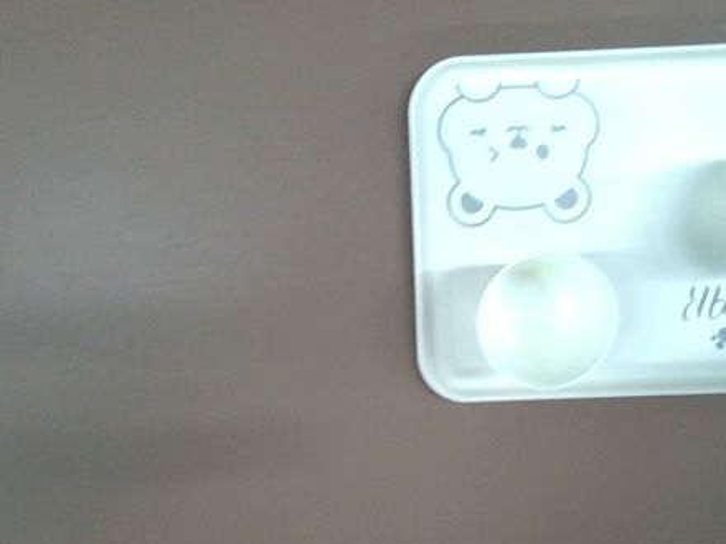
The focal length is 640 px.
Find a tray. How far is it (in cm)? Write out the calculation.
Position in the image: (636, 142)
Edges: (655, 48), (668, 393)
Size in the image = √((668 - 655)² + (393 - 48)²) = 345 px
True size ≈ 22.4 cm
Depth = focal length × true size / size in the image = 640 × 22.4 / 345 = 41.6 cm
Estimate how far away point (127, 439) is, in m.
0.463
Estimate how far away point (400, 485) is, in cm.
46.1
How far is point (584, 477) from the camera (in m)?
0.455
